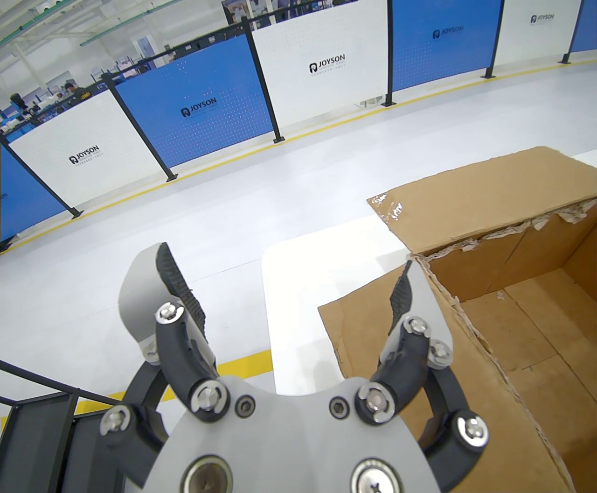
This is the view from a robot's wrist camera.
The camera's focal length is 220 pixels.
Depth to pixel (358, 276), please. 42 centimeters
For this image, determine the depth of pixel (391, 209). 29 centimeters
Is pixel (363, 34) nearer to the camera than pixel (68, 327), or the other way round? pixel (68, 327)
